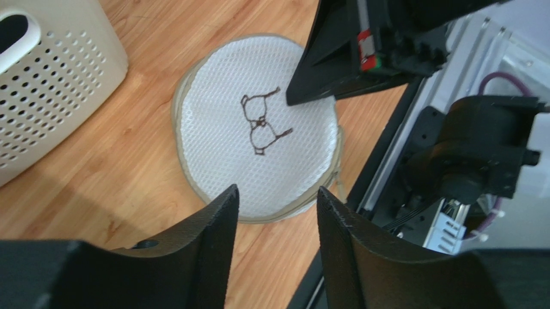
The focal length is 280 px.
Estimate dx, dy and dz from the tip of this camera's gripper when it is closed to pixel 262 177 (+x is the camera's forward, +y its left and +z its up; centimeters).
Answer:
(8.7, 1.3, 0.2)

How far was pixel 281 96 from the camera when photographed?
0.770ft

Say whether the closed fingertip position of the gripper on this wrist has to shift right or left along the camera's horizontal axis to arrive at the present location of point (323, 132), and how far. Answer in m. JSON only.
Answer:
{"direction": "right", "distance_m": 0.036}

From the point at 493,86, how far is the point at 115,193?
54.2 centimetres

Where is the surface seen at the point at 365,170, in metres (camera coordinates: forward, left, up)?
(0.359, -0.111, -0.016)

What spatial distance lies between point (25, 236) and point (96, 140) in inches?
4.62

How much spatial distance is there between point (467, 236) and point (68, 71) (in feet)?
1.566

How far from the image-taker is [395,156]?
0.366 metres

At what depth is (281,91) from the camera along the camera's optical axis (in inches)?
9.25

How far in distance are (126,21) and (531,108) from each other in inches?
17.54

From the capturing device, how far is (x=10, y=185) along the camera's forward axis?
292mm

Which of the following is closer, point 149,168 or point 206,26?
point 149,168

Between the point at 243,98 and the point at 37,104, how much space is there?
18.1 centimetres

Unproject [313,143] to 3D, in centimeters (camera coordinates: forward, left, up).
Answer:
(22.3, -2.8, 1.1)

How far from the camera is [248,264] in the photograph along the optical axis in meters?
0.308

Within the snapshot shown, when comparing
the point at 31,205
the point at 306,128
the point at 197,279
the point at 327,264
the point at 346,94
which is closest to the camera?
the point at 197,279

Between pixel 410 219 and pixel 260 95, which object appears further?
pixel 410 219

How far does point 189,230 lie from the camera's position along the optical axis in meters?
0.087

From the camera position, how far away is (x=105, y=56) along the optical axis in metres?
0.278

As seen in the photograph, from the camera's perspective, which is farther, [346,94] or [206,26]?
[206,26]

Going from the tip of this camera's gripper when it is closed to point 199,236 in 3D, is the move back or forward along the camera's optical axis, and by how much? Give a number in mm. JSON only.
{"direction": "back", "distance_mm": 67}

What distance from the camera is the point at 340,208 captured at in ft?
0.365

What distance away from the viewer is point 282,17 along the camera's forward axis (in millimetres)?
395

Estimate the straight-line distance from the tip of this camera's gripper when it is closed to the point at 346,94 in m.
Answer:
0.099

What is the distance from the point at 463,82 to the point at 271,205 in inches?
14.56

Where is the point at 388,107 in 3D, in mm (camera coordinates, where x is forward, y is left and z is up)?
(385, -152, 69)

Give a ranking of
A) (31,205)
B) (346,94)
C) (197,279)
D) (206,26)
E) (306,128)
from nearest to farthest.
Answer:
(197,279) < (346,94) < (306,128) < (31,205) < (206,26)
